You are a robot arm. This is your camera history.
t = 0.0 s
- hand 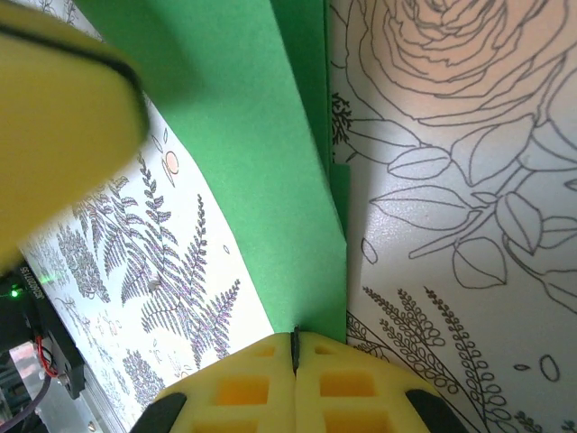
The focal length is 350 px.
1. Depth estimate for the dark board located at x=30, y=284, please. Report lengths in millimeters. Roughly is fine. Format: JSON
{"value_mm": 334}
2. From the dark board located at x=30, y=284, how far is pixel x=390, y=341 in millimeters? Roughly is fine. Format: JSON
{"value_mm": 377}
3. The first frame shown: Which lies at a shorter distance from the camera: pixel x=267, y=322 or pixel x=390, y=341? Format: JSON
{"value": "pixel x=390, y=341"}
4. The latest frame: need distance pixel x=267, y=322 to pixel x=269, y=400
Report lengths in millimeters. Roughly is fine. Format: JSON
{"value_mm": 42}
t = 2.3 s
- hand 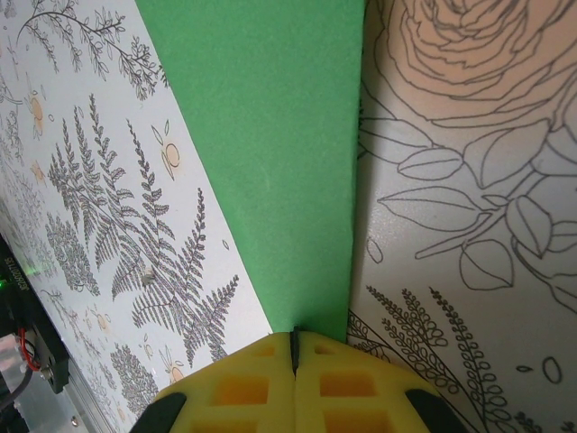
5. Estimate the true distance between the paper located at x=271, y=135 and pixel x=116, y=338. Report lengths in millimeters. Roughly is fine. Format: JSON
{"value_mm": 174}
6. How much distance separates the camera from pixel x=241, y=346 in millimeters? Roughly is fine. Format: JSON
{"value_mm": 114}
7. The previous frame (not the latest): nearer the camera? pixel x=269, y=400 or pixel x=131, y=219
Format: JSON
{"value": "pixel x=269, y=400"}
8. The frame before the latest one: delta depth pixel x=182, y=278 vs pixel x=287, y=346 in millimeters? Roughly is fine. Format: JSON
{"value_mm": 50}
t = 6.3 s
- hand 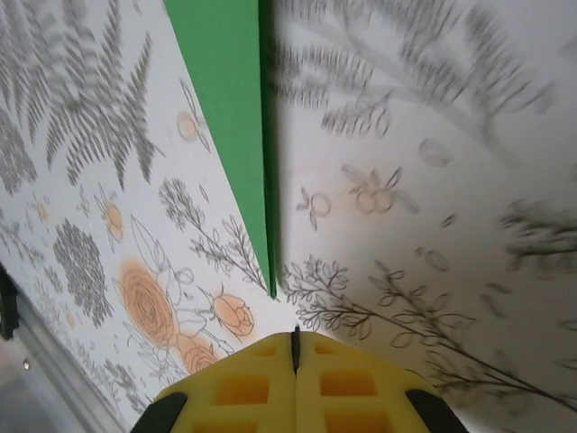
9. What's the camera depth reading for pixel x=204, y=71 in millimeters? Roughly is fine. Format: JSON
{"value_mm": 97}
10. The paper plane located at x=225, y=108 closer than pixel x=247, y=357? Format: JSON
{"value": false}
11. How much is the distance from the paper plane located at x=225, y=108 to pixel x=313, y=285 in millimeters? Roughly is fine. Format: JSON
{"value_mm": 54}
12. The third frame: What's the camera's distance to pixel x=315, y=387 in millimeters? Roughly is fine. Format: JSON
{"value_mm": 64}
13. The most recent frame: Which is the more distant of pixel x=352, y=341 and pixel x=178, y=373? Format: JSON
{"value": "pixel x=178, y=373"}
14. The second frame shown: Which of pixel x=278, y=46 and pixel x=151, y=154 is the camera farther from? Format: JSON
{"value": "pixel x=151, y=154"}
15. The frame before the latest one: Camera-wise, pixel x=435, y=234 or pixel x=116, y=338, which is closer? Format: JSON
{"value": "pixel x=435, y=234"}
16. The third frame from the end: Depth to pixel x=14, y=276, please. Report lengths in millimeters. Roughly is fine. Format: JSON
{"value_mm": 347}
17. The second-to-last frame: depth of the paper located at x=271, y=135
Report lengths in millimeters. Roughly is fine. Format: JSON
{"value_mm": 76}
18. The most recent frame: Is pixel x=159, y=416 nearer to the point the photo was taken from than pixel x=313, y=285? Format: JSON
{"value": true}
